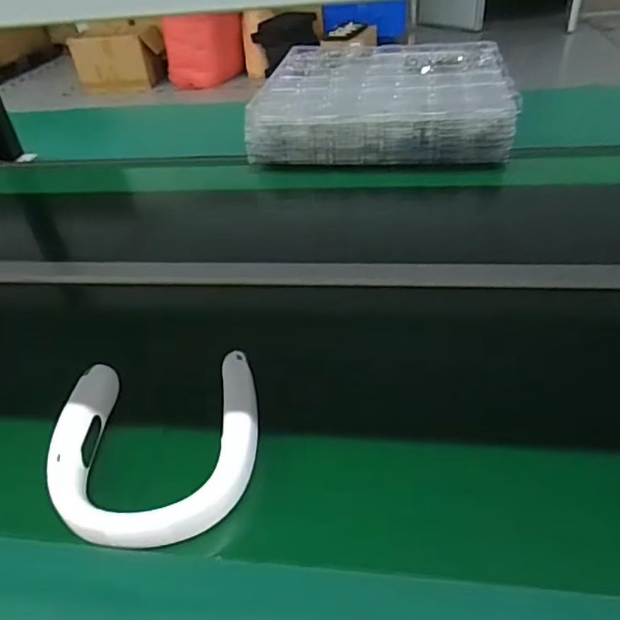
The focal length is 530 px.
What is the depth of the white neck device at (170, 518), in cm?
51.4
